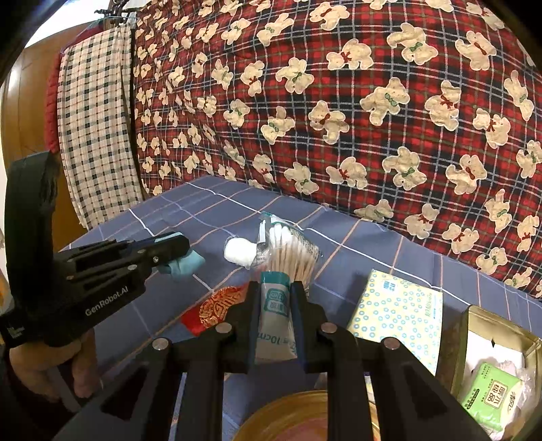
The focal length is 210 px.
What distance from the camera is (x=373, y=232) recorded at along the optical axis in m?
0.339

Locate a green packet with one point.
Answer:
(491, 397)

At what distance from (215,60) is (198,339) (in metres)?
0.527

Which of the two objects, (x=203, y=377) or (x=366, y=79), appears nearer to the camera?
(x=203, y=377)

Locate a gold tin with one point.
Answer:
(471, 326)

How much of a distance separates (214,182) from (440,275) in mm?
556

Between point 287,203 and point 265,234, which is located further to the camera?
point 287,203

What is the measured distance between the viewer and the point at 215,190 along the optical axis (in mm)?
495

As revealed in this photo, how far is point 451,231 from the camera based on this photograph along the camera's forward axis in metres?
0.270

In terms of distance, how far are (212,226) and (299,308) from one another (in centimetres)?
29.6

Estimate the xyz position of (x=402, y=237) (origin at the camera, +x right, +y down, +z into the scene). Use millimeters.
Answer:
(233, 7, 325)

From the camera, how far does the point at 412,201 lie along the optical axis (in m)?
0.293

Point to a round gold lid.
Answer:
(288, 421)

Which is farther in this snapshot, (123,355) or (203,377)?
(123,355)

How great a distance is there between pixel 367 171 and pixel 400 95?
0.144m

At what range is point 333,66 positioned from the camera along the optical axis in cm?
23.8

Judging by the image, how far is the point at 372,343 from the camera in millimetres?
69

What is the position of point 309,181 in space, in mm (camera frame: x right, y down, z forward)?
(71, -103, 397)

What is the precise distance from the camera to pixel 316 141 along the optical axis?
13.28 inches

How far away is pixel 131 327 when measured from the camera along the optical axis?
0.608ft
